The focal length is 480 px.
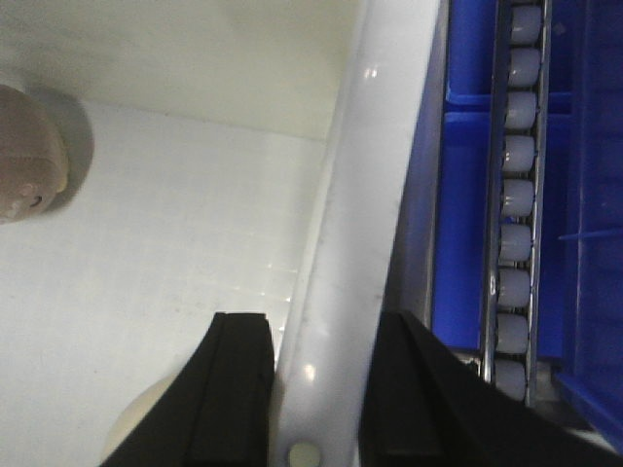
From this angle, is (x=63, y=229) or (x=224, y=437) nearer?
(x=224, y=437)

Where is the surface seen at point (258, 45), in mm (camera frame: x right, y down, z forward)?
(-22, -72, 197)

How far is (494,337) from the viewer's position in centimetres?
37.2

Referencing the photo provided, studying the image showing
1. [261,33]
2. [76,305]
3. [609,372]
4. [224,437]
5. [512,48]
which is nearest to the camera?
[224,437]

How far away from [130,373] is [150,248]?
8.6cm

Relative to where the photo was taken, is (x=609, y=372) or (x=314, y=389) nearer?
(x=314, y=389)

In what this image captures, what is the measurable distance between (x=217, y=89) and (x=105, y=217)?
145mm

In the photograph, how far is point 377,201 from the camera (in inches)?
4.03

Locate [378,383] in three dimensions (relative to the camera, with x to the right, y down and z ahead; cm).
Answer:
(1.2, 3.0, 8.9)

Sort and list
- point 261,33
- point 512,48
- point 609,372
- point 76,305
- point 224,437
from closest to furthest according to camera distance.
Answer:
point 224,437
point 261,33
point 609,372
point 76,305
point 512,48

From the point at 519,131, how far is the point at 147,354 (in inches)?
13.05

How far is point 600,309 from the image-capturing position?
1.027 feet

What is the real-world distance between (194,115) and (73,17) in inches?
4.67

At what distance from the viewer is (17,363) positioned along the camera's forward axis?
13.44 inches

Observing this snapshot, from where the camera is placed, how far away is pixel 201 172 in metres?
0.342

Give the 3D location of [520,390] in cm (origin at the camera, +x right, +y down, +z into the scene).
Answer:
(15.8, 12.9, 36.4)

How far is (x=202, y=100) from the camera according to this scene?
296 millimetres

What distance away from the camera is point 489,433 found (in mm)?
69

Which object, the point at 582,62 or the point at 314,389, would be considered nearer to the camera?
the point at 314,389

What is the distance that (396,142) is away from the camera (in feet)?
0.344

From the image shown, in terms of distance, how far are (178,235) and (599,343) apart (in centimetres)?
28.8

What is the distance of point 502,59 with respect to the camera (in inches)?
15.54

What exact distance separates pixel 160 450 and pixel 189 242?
0.275 m
